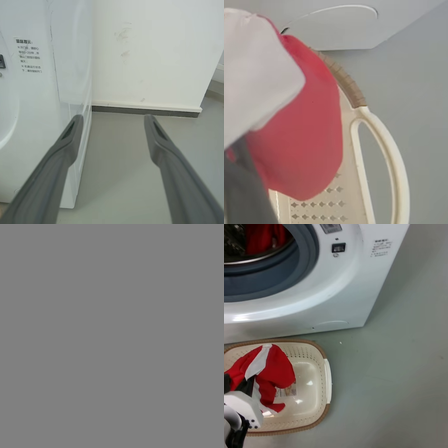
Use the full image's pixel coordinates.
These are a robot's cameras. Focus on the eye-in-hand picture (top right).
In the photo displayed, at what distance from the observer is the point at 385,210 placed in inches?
18.58

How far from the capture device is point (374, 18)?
376mm

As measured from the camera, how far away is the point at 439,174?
1.750 feet

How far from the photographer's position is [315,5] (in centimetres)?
31.4

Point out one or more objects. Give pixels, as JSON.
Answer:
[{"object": "basket", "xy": [382, 182]}, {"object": "clothes", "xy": [245, 75]}]

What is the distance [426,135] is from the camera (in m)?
0.544

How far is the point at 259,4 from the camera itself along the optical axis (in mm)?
287

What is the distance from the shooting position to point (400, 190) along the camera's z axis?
0.288 m
